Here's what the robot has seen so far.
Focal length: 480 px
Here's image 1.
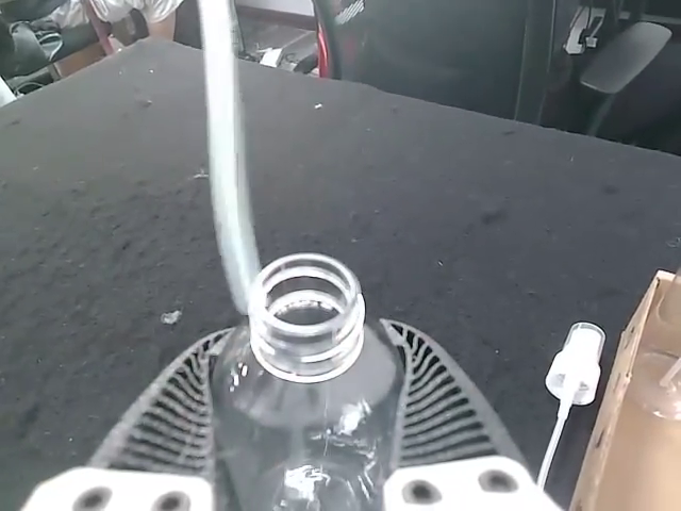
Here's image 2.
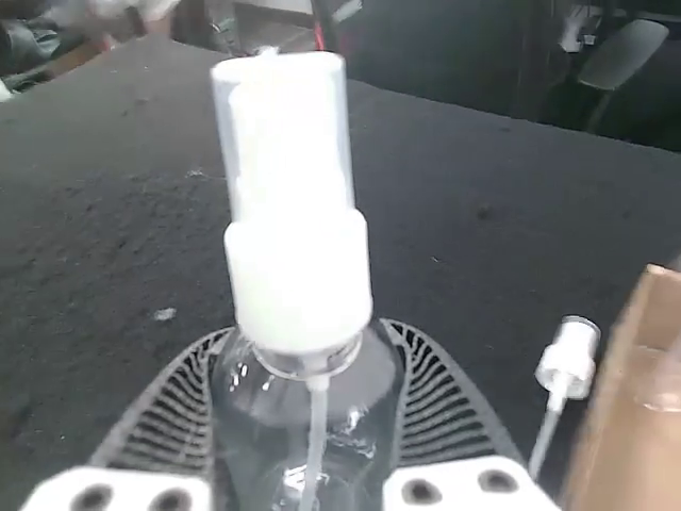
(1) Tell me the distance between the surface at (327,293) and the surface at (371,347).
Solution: 23 mm
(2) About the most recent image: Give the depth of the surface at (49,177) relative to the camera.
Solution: 416 mm
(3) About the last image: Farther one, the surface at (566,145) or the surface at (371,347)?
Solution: The surface at (566,145)
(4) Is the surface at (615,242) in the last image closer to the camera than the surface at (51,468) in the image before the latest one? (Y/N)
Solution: N
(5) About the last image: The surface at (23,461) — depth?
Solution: 247 mm
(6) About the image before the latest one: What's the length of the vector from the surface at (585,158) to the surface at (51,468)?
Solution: 409 mm
